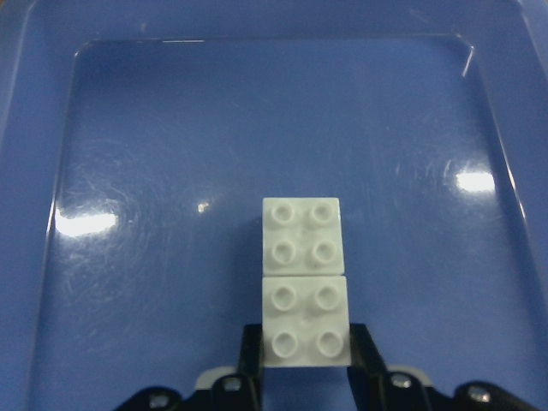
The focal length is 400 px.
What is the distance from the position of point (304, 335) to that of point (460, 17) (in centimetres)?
18.7

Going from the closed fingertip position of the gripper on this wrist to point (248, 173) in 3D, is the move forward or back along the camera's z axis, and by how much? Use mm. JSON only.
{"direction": "forward", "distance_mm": 28}

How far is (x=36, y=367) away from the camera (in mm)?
154

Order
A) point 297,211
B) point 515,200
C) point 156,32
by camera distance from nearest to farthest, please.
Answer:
point 297,211 < point 515,200 < point 156,32

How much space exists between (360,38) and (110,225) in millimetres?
163

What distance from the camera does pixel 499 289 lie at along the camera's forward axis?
174 millimetres

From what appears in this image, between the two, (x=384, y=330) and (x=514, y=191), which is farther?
(x=514, y=191)

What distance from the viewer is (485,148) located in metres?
0.20

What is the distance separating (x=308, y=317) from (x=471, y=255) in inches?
3.31

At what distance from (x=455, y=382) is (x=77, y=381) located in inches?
5.89

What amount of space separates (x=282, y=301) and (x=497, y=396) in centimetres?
7.4

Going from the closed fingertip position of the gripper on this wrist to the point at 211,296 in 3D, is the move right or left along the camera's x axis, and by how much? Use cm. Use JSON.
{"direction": "left", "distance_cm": 3.9}

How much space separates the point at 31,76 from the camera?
185 millimetres

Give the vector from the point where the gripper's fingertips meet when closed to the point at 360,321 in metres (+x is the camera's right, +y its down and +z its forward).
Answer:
(0.023, -0.010, 0.007)

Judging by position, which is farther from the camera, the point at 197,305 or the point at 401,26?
the point at 401,26

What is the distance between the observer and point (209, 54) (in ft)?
0.69

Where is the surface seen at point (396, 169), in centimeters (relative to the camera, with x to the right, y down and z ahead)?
(5.9, -1.8, 19.3)

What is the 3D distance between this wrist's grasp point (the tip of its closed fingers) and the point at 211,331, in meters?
0.04

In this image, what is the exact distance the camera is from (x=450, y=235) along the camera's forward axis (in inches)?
7.16

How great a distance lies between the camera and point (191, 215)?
180 mm

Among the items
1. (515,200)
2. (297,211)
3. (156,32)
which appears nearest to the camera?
(297,211)

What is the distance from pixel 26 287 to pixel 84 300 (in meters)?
0.02

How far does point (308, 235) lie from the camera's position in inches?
6.22

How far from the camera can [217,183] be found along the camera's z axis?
0.609 ft

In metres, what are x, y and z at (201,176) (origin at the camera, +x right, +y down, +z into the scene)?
(-0.034, -0.014, 0.186)

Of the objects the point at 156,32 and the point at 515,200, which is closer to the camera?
the point at 515,200

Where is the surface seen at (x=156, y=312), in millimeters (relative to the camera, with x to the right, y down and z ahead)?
(-49, 44, 165)
